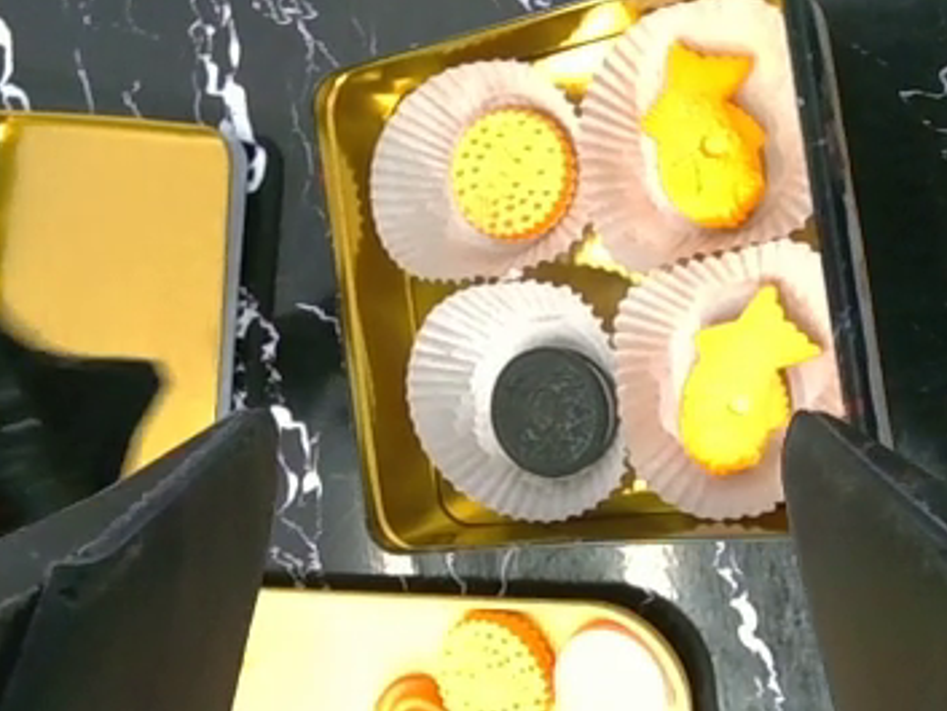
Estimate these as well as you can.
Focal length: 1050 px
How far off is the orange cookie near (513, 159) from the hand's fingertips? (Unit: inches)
about 9.3 in
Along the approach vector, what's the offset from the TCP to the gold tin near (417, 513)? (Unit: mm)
about 103 mm
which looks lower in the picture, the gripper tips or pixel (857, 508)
pixel (857, 508)
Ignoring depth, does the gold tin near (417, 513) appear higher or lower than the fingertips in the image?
lower
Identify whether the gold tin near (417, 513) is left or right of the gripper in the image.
left
